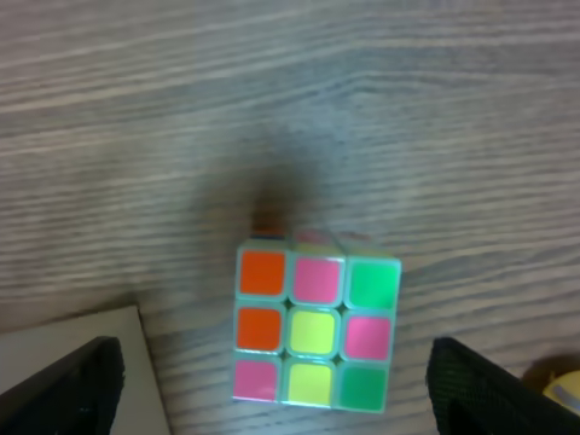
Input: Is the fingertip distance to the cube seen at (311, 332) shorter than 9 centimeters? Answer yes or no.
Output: yes
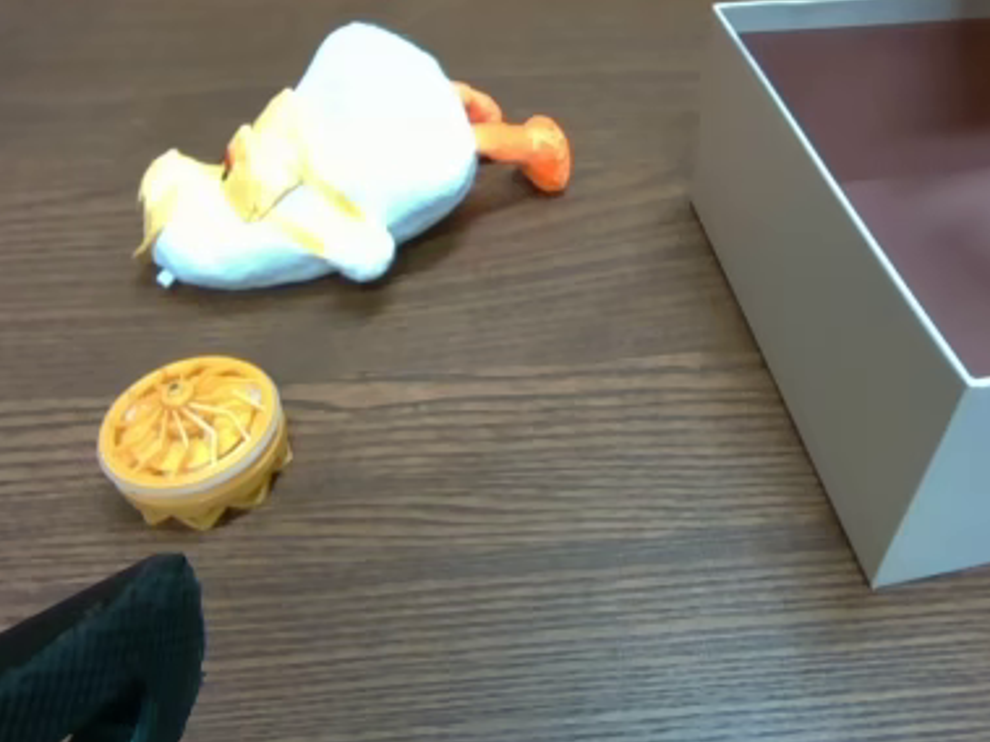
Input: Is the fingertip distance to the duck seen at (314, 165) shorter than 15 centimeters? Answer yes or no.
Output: no
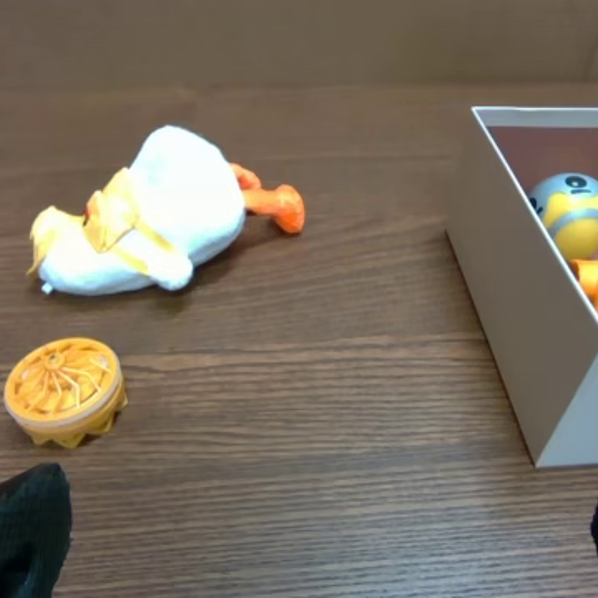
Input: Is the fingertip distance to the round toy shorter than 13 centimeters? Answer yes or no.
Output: no
